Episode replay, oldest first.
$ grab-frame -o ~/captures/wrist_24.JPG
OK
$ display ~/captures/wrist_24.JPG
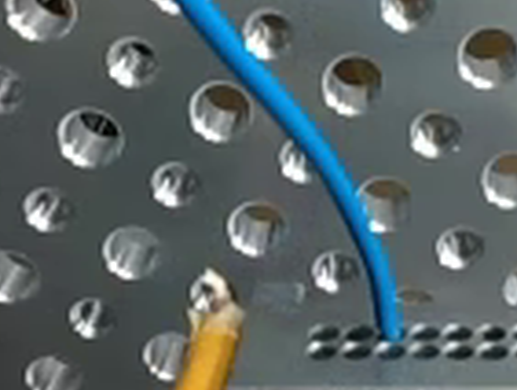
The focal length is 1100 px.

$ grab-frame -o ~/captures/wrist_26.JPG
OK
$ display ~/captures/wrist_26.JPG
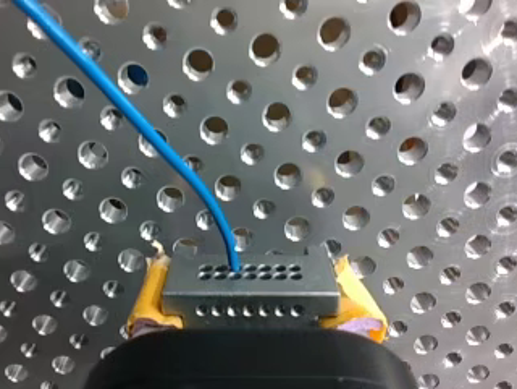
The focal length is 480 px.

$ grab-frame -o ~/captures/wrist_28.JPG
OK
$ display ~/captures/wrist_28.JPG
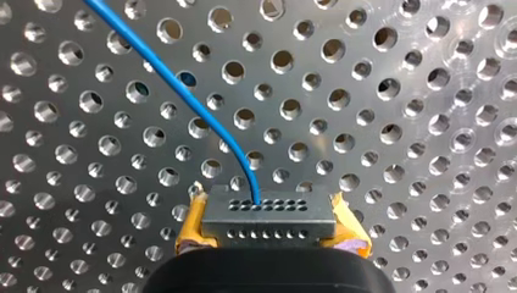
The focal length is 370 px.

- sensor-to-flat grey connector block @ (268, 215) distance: 5 inches
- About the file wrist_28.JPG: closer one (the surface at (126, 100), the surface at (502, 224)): the surface at (126, 100)
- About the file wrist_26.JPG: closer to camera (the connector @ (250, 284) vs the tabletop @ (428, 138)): the connector
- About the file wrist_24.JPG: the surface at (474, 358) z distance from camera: 4 inches
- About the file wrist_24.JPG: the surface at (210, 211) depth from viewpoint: 7 inches
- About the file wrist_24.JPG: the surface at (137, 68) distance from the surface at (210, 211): 1 inch
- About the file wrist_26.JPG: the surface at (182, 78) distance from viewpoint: 6 inches
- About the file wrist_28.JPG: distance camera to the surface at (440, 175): 7 inches
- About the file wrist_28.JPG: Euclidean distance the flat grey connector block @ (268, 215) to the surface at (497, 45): 4 inches
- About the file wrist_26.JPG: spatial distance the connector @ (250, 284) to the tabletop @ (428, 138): 3 inches
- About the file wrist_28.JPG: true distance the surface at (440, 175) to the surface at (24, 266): 8 inches
